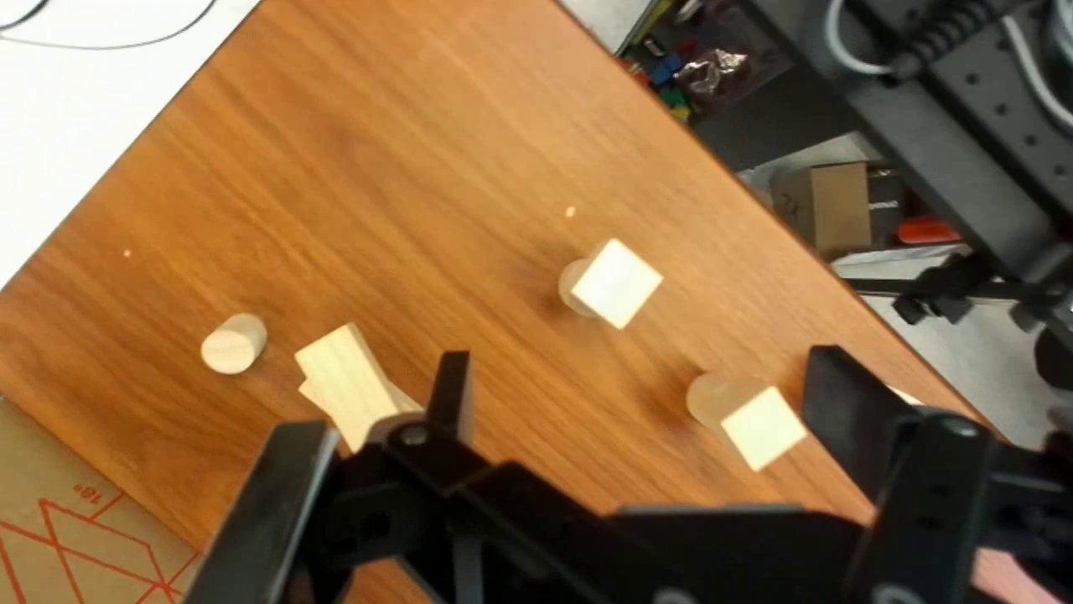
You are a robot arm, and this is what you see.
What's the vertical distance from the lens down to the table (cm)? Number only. 33.2
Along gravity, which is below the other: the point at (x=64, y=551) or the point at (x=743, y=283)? point at (x=743, y=283)
